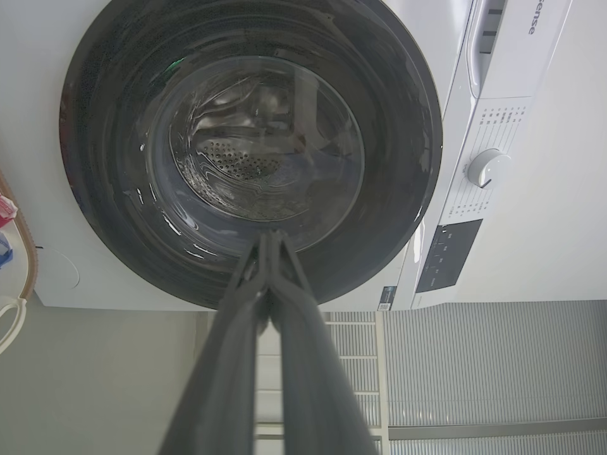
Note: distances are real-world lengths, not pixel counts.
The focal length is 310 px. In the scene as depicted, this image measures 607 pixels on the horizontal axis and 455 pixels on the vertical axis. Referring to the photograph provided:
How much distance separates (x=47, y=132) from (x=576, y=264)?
963mm

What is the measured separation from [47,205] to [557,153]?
80.9cm

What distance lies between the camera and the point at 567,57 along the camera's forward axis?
0.41 metres

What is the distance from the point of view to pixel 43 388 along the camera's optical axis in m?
0.63

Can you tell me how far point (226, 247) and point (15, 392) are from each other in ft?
1.69

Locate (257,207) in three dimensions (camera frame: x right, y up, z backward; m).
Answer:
(-0.080, 0.034, -0.525)

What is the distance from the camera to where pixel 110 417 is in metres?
0.90

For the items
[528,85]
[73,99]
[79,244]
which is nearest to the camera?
[73,99]

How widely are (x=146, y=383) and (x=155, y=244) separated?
0.94 meters

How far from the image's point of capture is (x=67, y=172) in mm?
389

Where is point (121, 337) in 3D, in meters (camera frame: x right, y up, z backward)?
(-0.581, -0.353, -0.956)

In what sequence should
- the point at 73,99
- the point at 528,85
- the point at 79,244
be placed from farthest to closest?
1. the point at 79,244
2. the point at 528,85
3. the point at 73,99

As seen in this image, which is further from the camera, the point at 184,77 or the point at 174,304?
the point at 174,304

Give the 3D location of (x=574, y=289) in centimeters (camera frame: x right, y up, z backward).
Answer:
(58.7, -13.5, -70.1)

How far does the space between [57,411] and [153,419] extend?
0.63 metres

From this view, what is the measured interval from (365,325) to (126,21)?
1.74 metres

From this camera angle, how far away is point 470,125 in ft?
1.42

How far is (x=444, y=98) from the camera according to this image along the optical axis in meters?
0.40

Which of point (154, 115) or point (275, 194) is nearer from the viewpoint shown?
point (154, 115)

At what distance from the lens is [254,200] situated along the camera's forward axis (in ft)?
1.70

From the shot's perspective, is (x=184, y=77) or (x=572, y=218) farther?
(x=572, y=218)

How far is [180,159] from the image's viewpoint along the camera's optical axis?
0.47 meters

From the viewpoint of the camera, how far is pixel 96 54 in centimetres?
31.9
